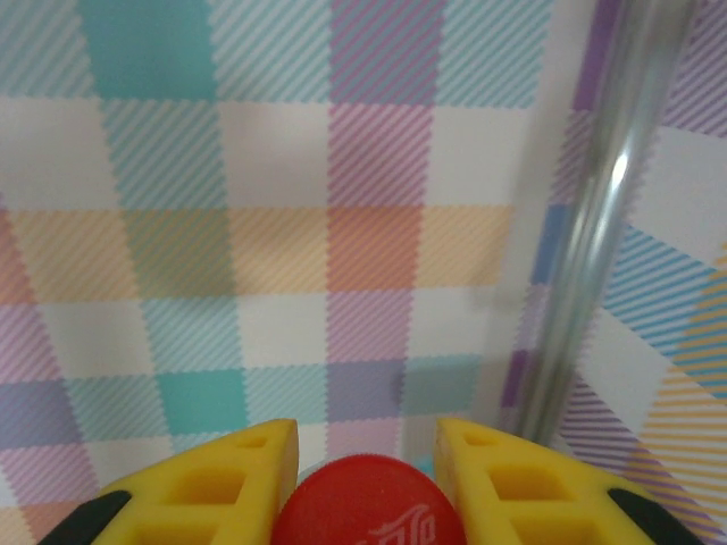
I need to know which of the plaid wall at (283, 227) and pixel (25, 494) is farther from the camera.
pixel (25, 494)
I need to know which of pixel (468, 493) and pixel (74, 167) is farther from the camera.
pixel (74, 167)
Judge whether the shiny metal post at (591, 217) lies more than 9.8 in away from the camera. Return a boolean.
True
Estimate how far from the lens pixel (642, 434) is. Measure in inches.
15.8
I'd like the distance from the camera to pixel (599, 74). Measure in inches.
15.1
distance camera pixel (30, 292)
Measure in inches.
15.4
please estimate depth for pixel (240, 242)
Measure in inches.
15.8
